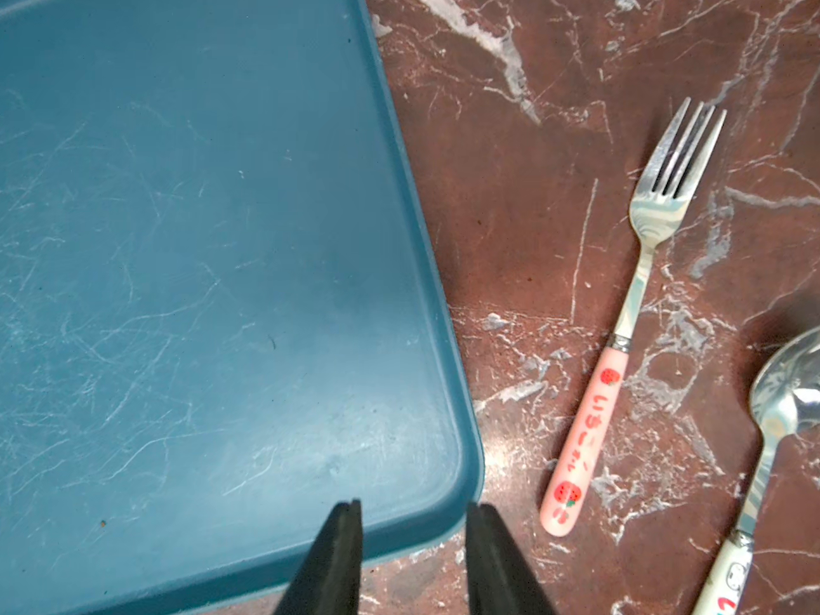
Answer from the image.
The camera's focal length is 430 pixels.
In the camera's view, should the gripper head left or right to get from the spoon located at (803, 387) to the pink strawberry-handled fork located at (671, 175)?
Left.
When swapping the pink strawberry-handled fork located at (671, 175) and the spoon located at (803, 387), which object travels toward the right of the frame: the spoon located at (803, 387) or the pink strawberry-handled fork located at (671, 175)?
The pink strawberry-handled fork.
